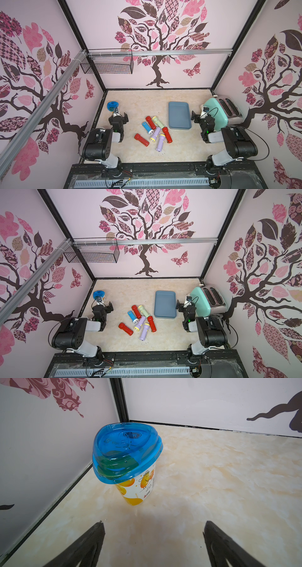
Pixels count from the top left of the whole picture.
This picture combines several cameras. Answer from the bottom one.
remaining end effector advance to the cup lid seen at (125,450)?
52 mm
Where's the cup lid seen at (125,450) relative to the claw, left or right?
left
